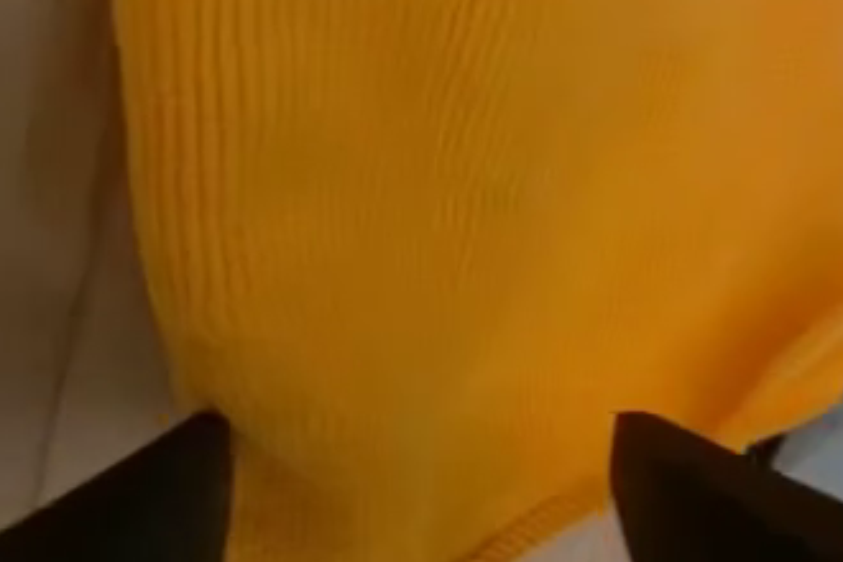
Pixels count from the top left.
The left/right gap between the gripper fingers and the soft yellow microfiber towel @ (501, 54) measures 0.3 inches right.
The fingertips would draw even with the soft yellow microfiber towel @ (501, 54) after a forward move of 0.3 inches.
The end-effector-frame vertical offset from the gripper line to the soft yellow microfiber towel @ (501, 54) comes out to 2.0 inches up.
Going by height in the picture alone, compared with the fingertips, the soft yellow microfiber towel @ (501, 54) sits higher.
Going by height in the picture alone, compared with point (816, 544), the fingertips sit higher.
